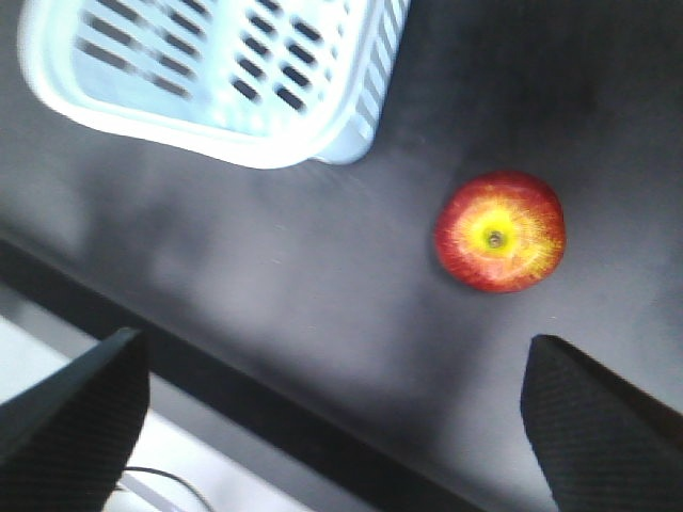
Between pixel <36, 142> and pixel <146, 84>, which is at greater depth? pixel <36, 142>
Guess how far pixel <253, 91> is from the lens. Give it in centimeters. 42.5
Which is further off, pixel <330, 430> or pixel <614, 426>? pixel <330, 430>
